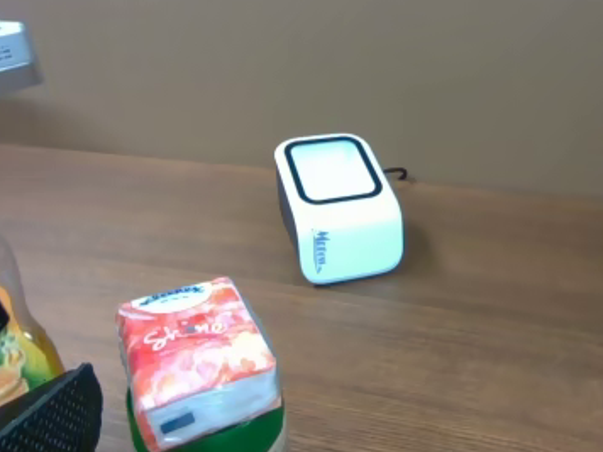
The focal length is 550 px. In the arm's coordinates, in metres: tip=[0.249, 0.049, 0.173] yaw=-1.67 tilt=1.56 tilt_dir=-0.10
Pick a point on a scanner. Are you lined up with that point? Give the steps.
Scanner: at (337, 209)
Spot straight below the gripper: below the picture
Offset right in the picture ~ -0.022 m
Offset up in the picture ~ 0.324 m
Picture right, in the arm's axes = (cos(yaw), sin(yaw)) = (cos(-1.67), sin(-1.67)) = (-0.099, -0.995)
Picture up, in the arm's axes = (-sin(yaw), cos(yaw)) = (0.995, -0.099)
Move = offset right * picture right + offset up * picture up = -0.022 * (-0.099, -0.995) + 0.324 * (0.995, -0.099) = (0.325, -0.010) m
New position = tip + move = (0.249, 0.049) + (0.325, -0.010) = (0.574, 0.039) m
Length of the move = sqrt(0.325**2 + (-0.010)**2) = 0.325 m
Lined up (within 0.02 m)? 0.325 >= 0.02, so no
